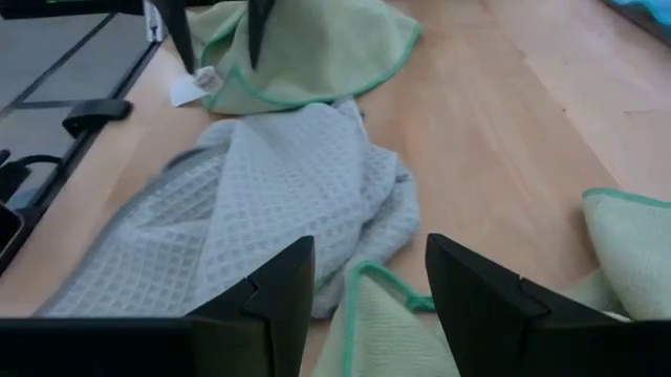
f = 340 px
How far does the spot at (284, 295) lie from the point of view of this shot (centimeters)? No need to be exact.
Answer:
about 7 cm
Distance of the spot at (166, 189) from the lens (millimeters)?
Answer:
about 204 mm
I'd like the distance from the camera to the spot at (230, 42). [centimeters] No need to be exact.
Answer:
about 34 cm
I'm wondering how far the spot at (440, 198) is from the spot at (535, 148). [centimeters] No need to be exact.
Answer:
about 10 cm
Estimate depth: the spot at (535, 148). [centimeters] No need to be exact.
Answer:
about 27 cm
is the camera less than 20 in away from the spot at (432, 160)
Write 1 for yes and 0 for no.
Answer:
1
